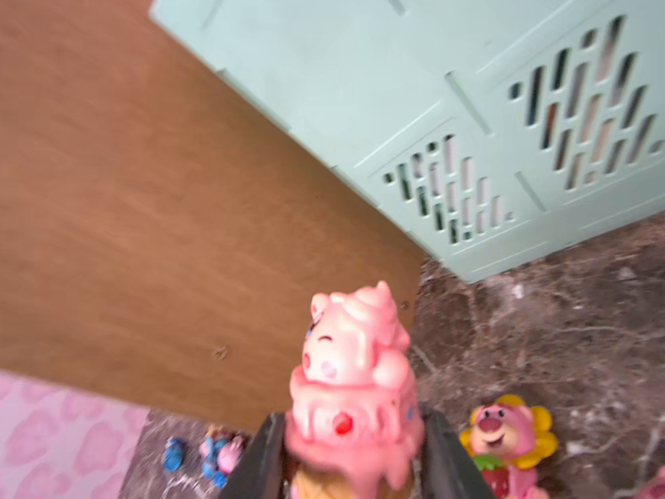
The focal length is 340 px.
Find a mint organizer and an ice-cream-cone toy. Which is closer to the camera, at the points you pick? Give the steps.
Mint organizer: at (527, 90), depth ≈ 16.4 cm
Ice-cream-cone toy: at (353, 422), depth ≈ 7.7 cm
Compare the depths: 7.7 < 16.4
Answer: ice-cream-cone toy
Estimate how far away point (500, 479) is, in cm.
18.3
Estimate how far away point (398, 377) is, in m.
0.081
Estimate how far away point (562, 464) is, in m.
0.196
